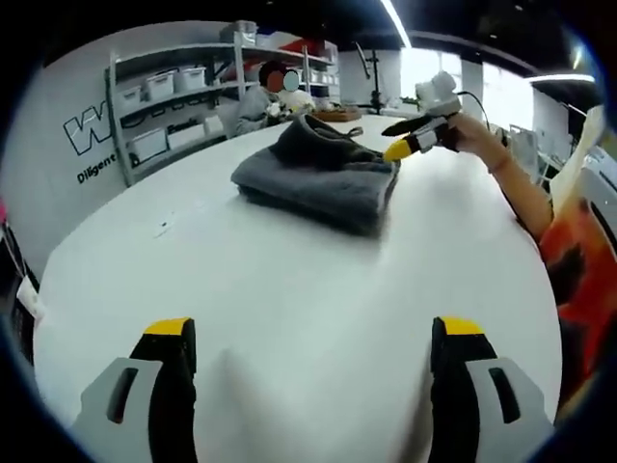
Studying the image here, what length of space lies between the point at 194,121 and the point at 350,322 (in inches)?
116.96

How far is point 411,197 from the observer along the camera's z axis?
0.30m

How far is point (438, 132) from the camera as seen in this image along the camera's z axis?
260 mm

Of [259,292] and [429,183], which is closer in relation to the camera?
[259,292]

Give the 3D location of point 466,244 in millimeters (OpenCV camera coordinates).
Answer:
(192, 16, 203)

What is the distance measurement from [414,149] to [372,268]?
209mm

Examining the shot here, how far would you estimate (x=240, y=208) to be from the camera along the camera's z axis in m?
0.31

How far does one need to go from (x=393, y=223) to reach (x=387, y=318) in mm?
138

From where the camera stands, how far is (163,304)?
16.4 centimetres

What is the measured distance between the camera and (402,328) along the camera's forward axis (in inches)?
5.40

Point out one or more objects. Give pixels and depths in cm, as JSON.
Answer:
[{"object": "bench we see shelving", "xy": [174, 96], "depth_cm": 127.3}, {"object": "white bench", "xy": [289, 289], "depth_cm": 18.0}]

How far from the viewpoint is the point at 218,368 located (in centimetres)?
11.7

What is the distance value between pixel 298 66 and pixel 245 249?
433.4 cm

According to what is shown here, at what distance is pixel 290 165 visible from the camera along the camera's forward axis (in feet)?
1.04

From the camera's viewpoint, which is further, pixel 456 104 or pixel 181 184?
pixel 181 184

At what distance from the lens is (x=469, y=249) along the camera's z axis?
195 mm

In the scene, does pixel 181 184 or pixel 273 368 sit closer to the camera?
pixel 273 368

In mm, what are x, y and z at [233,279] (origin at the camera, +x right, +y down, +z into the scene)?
(-80, 48, 193)
